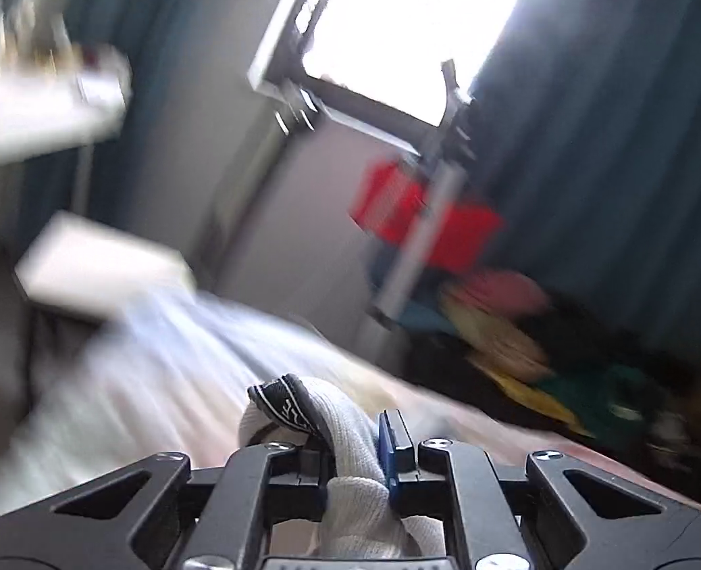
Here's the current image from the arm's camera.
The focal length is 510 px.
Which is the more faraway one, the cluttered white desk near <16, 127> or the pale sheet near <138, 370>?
cluttered white desk
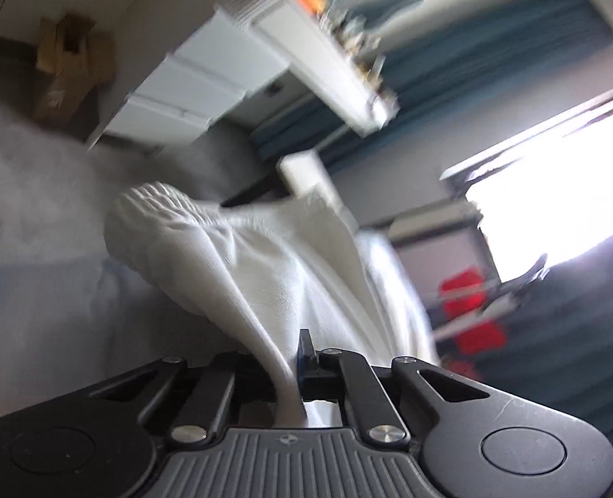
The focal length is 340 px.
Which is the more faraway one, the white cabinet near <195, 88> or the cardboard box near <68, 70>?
white cabinet
